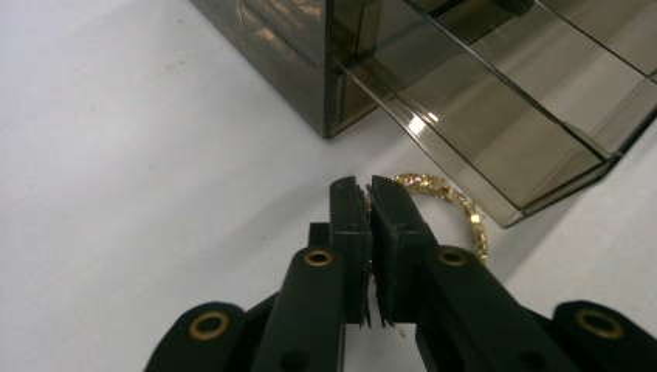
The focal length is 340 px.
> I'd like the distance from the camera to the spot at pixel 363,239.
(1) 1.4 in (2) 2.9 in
2
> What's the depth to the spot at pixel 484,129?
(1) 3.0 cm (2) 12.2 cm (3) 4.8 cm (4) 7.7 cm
4
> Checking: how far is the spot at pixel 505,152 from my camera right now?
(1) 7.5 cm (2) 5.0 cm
1
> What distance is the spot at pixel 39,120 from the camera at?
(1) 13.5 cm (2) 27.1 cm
1
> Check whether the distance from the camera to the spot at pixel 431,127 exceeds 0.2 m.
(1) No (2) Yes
1
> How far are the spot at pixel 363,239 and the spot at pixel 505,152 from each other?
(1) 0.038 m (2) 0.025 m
1
